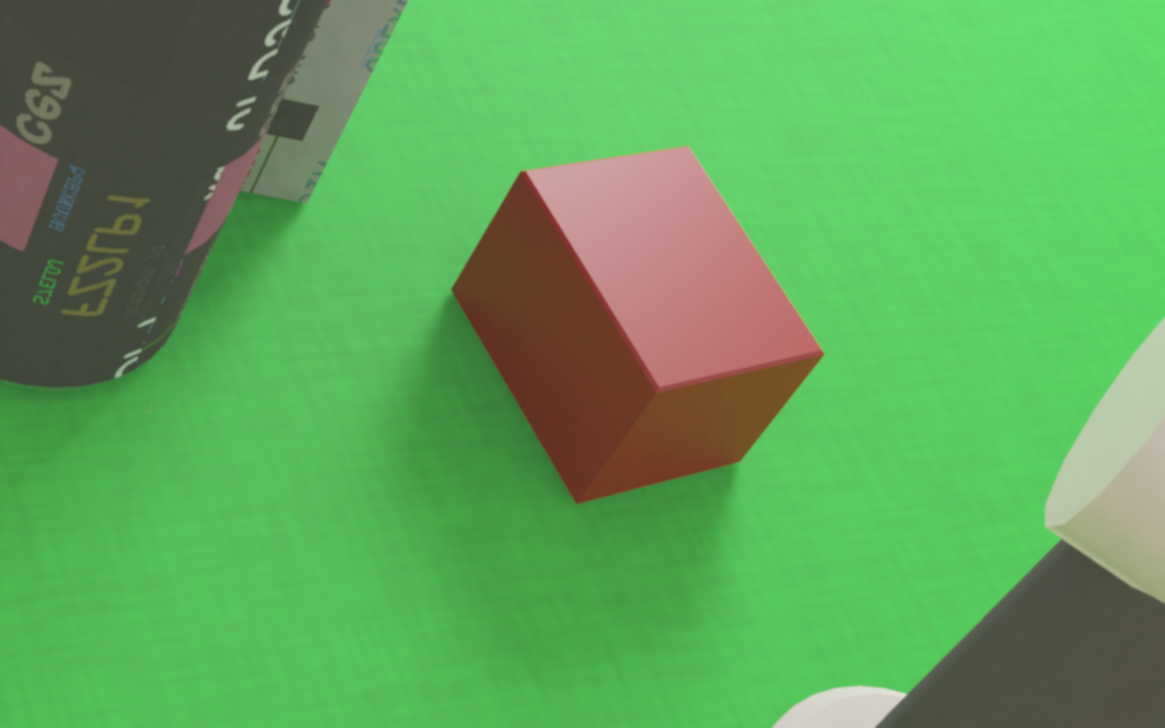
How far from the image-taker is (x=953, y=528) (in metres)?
0.570

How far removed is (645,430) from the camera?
509 mm

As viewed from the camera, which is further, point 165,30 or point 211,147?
point 211,147

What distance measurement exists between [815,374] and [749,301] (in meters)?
0.066

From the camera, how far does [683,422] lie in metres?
0.516

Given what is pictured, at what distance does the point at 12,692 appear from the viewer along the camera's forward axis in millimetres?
440

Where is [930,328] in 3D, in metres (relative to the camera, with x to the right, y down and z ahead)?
(0.089, -0.009, 0.612)

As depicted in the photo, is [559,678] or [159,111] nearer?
[159,111]

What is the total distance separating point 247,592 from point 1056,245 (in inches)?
10.99

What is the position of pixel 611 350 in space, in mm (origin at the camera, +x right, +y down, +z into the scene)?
(6, -3, 505)

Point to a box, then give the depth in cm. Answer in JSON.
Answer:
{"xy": [633, 320], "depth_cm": 50.4}

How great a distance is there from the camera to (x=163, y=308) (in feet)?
1.568

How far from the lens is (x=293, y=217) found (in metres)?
0.544

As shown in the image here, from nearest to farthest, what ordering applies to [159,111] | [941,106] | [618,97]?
1. [159,111]
2. [618,97]
3. [941,106]

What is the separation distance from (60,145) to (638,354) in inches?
5.22

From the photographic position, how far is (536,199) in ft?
1.696

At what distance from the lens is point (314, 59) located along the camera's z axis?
511mm

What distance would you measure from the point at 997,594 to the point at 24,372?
0.233 metres
